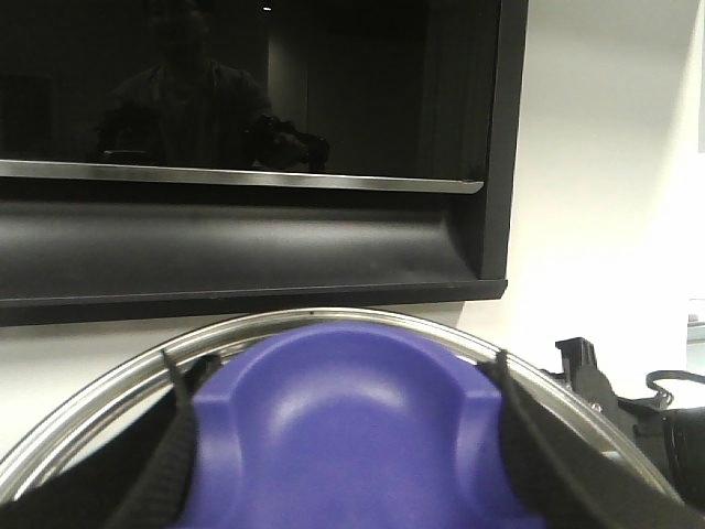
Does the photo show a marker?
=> no
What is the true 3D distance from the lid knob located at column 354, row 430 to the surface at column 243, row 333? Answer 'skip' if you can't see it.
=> approx. 3.6 inches
